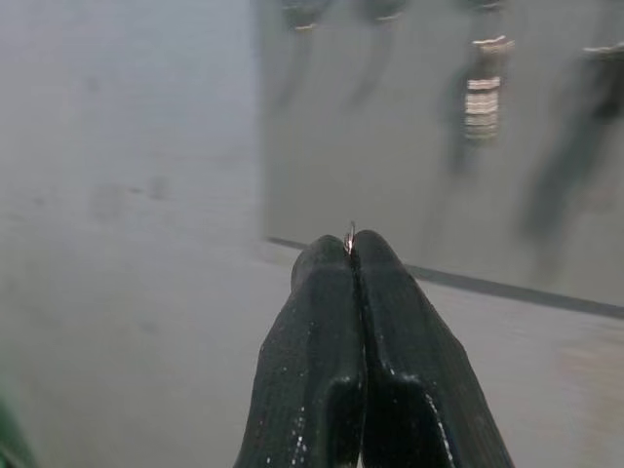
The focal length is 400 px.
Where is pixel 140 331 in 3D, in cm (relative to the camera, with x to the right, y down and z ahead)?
(-21.8, 12.9, 49.8)

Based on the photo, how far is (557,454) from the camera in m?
0.252

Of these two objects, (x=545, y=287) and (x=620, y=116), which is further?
(x=545, y=287)

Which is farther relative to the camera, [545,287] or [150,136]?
[150,136]

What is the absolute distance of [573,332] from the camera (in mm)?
226

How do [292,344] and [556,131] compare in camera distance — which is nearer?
[292,344]

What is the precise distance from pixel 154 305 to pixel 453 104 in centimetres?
39.5

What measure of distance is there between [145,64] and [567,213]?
358 millimetres

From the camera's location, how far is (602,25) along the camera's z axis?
0.180 metres

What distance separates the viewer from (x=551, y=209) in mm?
212

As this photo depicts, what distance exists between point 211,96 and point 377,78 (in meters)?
0.151

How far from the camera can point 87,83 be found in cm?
41.8

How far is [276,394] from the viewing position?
0.185 feet

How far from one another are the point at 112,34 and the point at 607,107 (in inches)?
15.89

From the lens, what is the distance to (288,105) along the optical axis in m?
0.285

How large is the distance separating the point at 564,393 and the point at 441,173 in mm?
154

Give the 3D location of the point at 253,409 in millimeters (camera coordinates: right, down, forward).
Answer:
(-9, 26, 57)

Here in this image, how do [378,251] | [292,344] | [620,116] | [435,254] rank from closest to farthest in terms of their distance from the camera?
[292,344], [378,251], [620,116], [435,254]

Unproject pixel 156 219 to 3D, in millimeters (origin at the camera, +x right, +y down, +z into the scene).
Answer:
(-166, -10, 417)

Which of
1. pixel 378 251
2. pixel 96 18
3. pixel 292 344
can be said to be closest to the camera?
pixel 292 344

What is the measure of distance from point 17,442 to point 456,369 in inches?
49.19

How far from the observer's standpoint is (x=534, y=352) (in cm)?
24.1

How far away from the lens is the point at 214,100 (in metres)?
0.326
